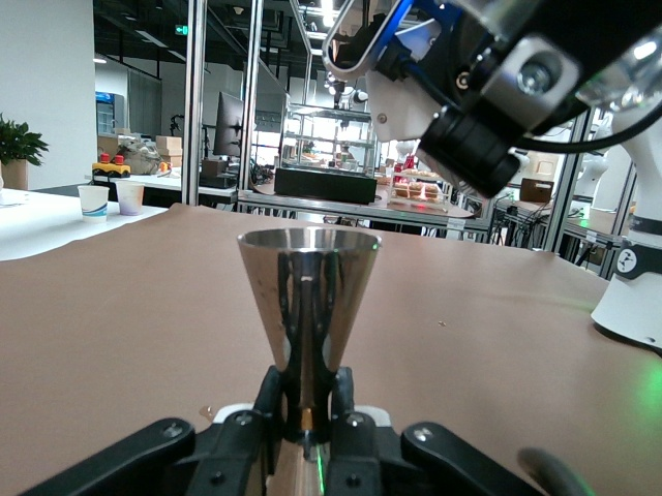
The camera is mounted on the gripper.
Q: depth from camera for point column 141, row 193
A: 112.8 cm
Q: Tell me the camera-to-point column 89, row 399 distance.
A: 33.8 cm
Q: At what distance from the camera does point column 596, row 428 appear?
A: 38.5 cm
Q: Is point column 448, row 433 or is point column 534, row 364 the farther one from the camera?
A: Point column 534, row 364
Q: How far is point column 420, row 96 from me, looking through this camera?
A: 24.2 cm
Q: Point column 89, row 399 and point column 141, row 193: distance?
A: 90.7 cm
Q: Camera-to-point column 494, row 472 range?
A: 9.4 cm
